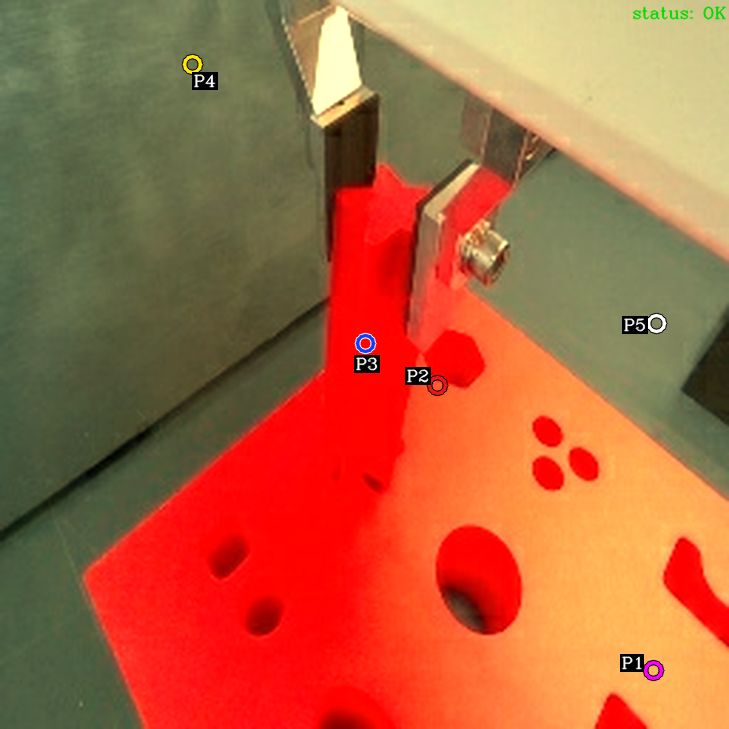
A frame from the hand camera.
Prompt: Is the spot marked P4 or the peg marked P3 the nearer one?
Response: the peg marked P3

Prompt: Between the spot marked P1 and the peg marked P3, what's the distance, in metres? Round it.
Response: 0.14 meters

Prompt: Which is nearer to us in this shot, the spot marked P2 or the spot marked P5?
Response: the spot marked P2

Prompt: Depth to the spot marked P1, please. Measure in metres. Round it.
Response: 0.17 meters

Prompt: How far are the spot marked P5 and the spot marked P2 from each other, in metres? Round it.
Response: 0.23 meters

